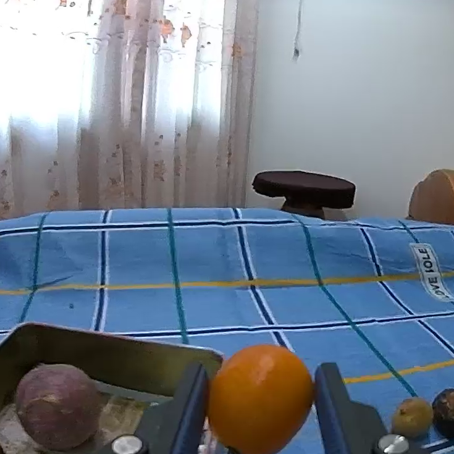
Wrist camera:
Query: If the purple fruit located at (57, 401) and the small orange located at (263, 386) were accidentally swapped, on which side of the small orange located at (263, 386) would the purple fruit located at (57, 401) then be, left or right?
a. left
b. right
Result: b. right
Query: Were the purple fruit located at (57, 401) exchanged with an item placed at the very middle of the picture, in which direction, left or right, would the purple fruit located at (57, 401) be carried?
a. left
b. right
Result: b. right
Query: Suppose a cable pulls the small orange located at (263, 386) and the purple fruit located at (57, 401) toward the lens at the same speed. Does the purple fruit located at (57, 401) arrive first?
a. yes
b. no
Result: b. no
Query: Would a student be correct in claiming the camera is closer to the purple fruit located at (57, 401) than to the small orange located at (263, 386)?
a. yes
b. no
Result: b. no
